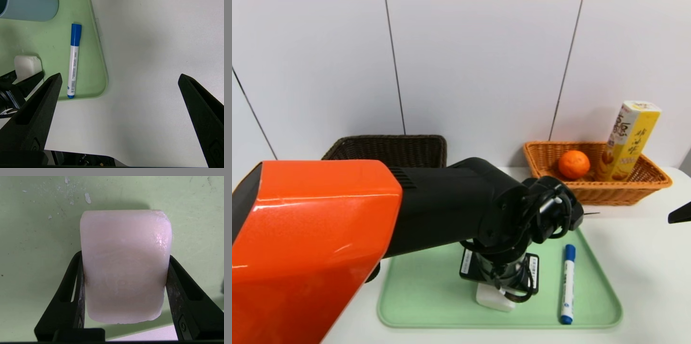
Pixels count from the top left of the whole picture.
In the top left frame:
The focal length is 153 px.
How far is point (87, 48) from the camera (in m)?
0.285
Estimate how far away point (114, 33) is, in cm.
26.1
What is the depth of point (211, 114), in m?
0.077
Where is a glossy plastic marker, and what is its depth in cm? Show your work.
Location: (73, 61)
Edge pixels: (71, 98), (76, 23)
Apparent span = √((76 - 71)² + (98 - 23)²) = 75 px
True span ≈ 14.5 cm
Distance from the camera = focal length · true span / apparent span = 153 · 14.5 / 75 = 29.6 cm
